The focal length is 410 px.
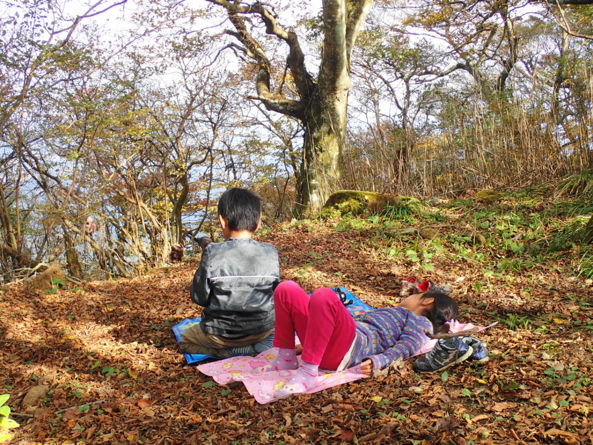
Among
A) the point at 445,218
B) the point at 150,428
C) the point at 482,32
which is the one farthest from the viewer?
the point at 482,32

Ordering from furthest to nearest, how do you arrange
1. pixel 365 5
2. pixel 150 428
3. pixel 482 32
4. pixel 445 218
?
1. pixel 482 32
2. pixel 365 5
3. pixel 445 218
4. pixel 150 428

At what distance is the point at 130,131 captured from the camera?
798 centimetres

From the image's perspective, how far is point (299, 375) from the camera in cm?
229

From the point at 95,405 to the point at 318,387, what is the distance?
4.05 feet

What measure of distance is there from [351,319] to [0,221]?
655 cm

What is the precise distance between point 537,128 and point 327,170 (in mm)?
3285

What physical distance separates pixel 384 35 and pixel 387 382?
44.3 ft

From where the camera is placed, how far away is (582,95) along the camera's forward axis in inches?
206

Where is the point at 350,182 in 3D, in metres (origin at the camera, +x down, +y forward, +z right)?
(-0.68, 7.07, 0.92)

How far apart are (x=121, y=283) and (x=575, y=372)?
14.7 feet

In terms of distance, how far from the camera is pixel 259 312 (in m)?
2.69

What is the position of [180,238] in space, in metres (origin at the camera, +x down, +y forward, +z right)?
(0.39, 9.97, -2.83)

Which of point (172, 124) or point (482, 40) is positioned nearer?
point (172, 124)

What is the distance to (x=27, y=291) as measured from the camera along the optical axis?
4.19 metres

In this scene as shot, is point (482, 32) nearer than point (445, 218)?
No

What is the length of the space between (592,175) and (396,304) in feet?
11.6

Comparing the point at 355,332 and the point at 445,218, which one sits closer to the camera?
the point at 355,332

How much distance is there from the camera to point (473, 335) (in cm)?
274

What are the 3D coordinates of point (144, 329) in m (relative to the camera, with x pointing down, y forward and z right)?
(0.88, 3.38, -1.26)

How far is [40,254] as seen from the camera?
264 inches

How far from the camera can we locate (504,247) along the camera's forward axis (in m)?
4.49

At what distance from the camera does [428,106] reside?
14.2 metres
